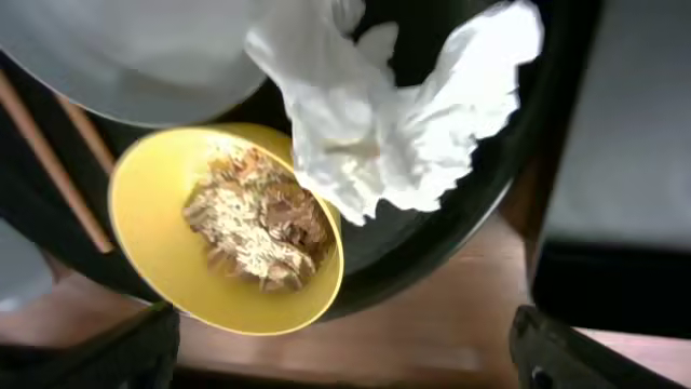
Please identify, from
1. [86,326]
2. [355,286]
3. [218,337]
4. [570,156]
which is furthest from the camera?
[86,326]

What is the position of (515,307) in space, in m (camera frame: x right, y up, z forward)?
(0.108, -0.071, 0.218)

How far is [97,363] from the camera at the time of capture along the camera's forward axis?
6.5 centimetres

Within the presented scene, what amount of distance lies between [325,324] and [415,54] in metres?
0.20

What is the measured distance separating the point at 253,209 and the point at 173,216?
54 millimetres

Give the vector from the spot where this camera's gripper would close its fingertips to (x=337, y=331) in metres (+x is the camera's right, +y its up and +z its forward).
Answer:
(-0.004, -0.067, 0.165)

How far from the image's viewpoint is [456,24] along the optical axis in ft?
0.48

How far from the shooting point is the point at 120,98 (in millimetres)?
185

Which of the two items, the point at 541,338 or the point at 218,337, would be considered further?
the point at 218,337

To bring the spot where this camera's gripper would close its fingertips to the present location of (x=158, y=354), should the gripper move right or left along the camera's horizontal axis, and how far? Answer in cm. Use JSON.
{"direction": "left", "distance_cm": 4.5}

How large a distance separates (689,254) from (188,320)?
335 millimetres

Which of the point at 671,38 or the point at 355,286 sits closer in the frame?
the point at 671,38

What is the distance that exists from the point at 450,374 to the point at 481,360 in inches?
1.06

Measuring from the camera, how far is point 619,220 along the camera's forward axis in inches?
6.92

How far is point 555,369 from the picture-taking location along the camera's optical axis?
76 mm

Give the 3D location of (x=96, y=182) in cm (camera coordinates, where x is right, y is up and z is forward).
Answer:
(-16.5, 0.8, 23.3)

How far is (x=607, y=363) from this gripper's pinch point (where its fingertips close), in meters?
0.06

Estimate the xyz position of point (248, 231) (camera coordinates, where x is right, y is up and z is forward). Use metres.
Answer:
(-0.051, -0.021, 0.190)

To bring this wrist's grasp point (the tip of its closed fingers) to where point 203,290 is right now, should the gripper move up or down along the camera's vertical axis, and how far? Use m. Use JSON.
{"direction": "down", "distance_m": 0.021}

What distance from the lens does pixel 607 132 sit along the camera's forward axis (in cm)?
15.7

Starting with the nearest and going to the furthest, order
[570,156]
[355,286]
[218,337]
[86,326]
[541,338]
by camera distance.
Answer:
[541,338] → [570,156] → [355,286] → [218,337] → [86,326]

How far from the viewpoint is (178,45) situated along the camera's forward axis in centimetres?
17.5

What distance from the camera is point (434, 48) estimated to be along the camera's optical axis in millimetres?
154

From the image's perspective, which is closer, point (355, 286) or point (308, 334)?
point (355, 286)

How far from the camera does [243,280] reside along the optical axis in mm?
209

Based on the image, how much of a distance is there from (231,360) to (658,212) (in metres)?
0.32

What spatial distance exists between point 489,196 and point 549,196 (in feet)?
0.08
